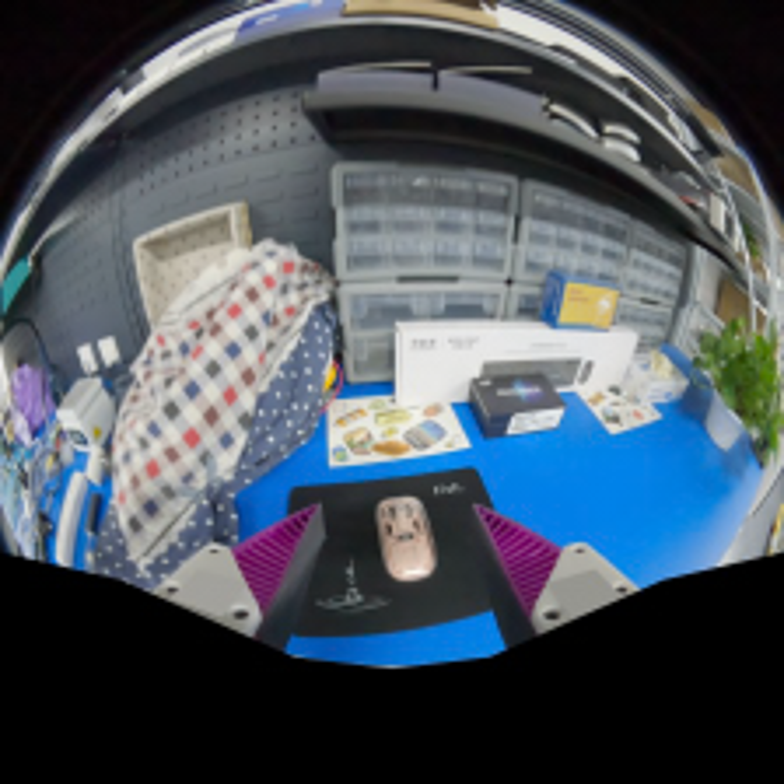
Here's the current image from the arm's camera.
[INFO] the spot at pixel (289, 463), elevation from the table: 0.0 centimeters.
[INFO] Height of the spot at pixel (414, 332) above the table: 14.2 centimeters.
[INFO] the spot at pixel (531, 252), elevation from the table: 26.2 centimeters.
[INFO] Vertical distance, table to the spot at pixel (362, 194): 34.4 centimeters.
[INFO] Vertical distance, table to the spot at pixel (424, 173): 37.9 centimeters.
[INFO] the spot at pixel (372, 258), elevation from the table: 24.1 centimeters.
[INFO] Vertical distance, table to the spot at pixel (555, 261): 25.0 centimeters.
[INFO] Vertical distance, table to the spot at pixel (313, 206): 32.7 centimeters.
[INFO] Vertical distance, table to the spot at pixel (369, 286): 19.6 centimeters.
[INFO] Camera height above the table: 34.4 centimeters.
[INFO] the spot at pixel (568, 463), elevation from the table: 0.0 centimeters.
